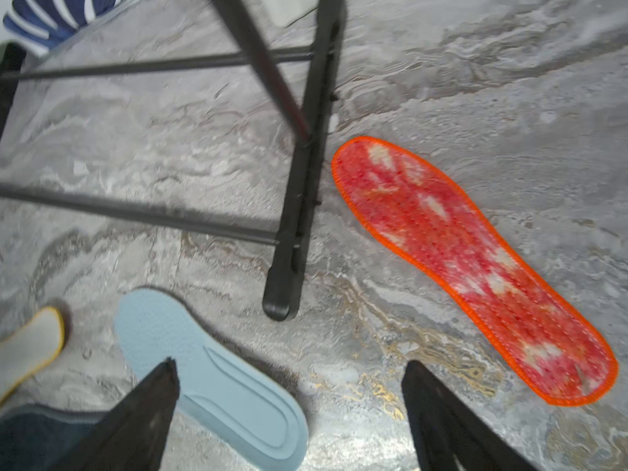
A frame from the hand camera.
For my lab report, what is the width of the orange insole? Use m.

~0.057 m

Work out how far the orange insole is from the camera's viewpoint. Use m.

~0.235 m

